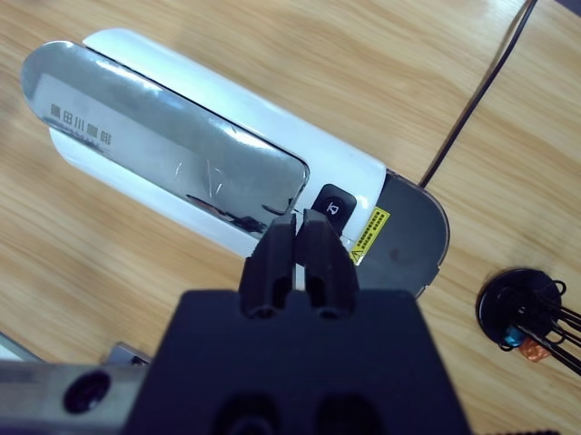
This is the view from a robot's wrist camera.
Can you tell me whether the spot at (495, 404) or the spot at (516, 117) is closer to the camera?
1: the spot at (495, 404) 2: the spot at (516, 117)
2
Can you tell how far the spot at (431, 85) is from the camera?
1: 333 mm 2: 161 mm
1
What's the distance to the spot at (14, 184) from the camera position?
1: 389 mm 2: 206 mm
1
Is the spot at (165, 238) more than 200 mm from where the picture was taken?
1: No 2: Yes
2
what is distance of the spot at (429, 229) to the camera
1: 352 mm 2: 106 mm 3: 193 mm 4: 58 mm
3
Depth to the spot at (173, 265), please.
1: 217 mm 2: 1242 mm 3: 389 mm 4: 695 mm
3
